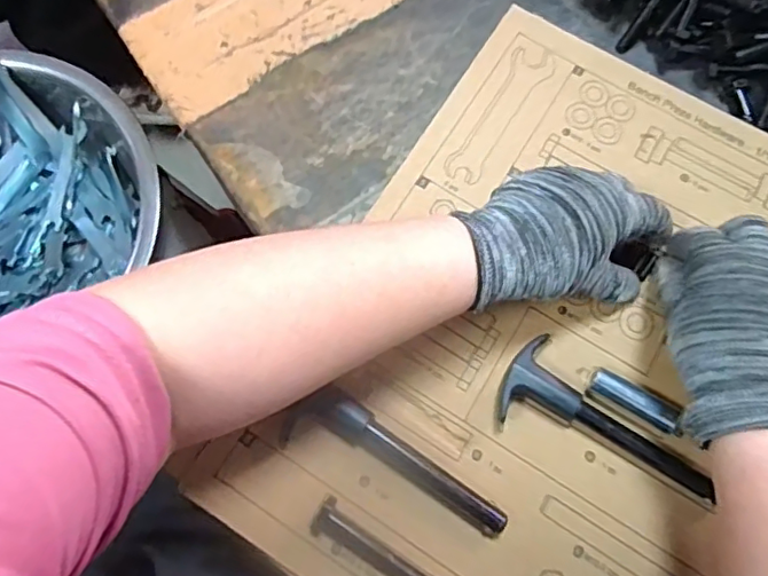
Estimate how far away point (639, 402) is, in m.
0.353
